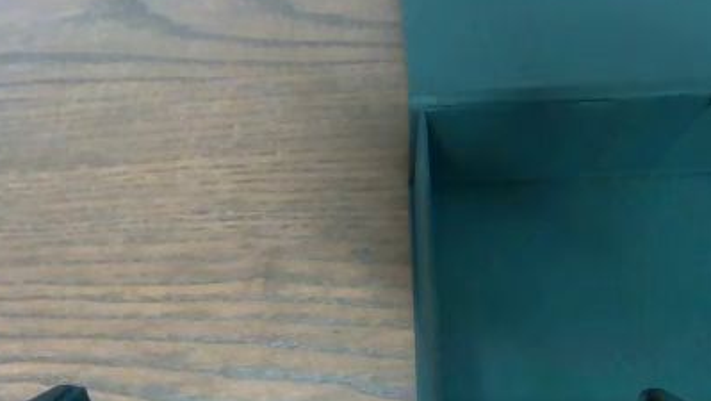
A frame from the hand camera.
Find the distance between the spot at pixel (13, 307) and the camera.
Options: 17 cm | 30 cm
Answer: 30 cm
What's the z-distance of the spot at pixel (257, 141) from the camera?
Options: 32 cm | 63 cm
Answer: 32 cm
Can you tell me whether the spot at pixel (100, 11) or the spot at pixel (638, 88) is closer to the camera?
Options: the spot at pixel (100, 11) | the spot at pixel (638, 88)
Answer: the spot at pixel (638, 88)
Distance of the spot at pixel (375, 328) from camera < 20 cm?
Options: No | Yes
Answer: No
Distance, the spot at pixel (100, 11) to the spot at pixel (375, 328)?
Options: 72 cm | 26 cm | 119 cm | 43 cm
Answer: 26 cm
